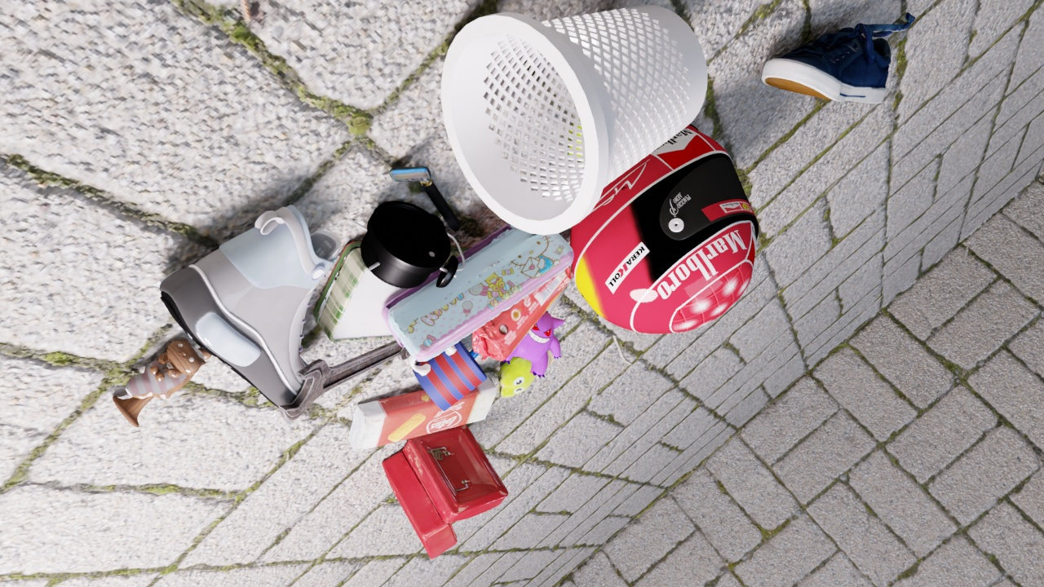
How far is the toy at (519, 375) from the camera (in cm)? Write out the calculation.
Opposite edges: (514, 357), (514, 396)
Real size ≈ 6.3 cm
Size in the image = 396 − 357 = 39 px
Focal length ≈ 750 px
Depth = focal length × real size / size in the image = 750 × 6.3 / 39 = 121.2 cm
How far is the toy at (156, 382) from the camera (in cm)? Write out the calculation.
Opposite edges: (126, 419), (202, 349)
Real size ≈ 10.3 cm
Size in the image = √((202 − 126)² + (419 − 349)²) = 103 px
Depth = focal length × real size / size in the image = 750 × 10.3 / 103 = 75.0 cm
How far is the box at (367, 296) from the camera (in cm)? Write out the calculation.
Opposite edges: (358, 242), (323, 329)
Real size ≈ 11.0 cm
Size in the image = √((358 − 323)² + (329 − 242)²) = 94 px
Depth = focal length × real size / size in the image = 750 × 11.0 / 94 = 87.8 cm
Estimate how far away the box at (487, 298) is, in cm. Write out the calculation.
Opposite edges: (392, 336), (568, 243)
Real size ≈ 22.3 cm
Size in the image = √((568 − 392)² + (336 − 243)²) = 199 px
Depth = focal length × real size / size in the image = 750 × 22.3 / 199 = 84.0 cm
